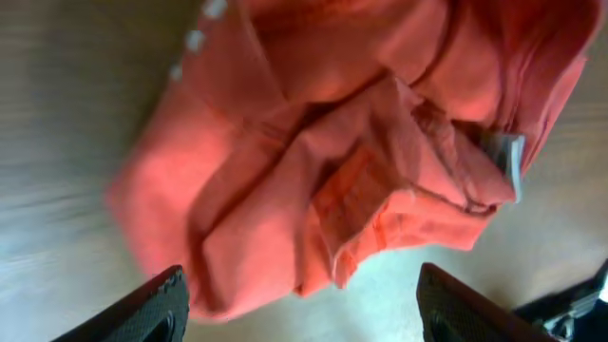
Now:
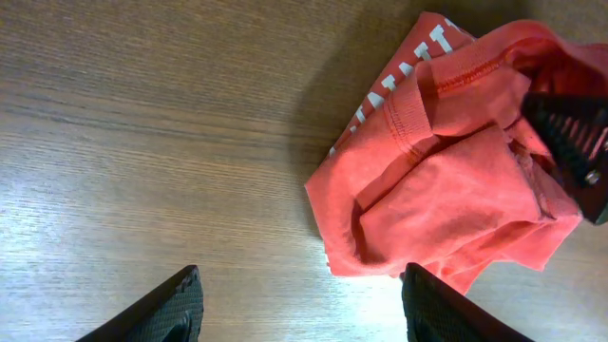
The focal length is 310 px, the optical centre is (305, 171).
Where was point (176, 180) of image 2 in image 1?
out of view
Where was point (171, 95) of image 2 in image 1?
out of view
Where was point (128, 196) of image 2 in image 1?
out of view
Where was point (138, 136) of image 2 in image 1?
out of view
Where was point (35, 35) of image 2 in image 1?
out of view
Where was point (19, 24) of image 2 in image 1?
out of view
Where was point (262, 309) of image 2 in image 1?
out of view
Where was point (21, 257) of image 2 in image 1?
out of view
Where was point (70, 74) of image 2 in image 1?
out of view
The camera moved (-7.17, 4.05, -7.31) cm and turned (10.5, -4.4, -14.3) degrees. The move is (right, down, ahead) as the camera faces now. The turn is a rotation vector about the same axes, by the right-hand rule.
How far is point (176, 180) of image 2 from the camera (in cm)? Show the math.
In image 1: out of view, so can't triangulate
Depth by eye ≈ 22.7 cm
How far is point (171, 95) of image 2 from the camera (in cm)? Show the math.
In image 1: out of view, so can't triangulate
Depth by eye ≈ 20.4 cm
